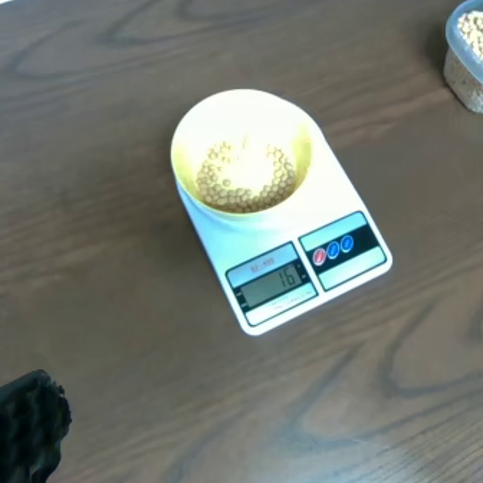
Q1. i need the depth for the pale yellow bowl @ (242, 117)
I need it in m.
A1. The camera is 0.424 m from the pale yellow bowl @ (242, 117).

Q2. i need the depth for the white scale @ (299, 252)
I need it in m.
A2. The camera is 0.425 m from the white scale @ (299, 252).

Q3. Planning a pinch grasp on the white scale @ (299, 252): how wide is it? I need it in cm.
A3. My estimate is 14.9 cm.

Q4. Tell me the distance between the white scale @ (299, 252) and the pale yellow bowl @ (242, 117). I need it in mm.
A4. 133 mm or so.

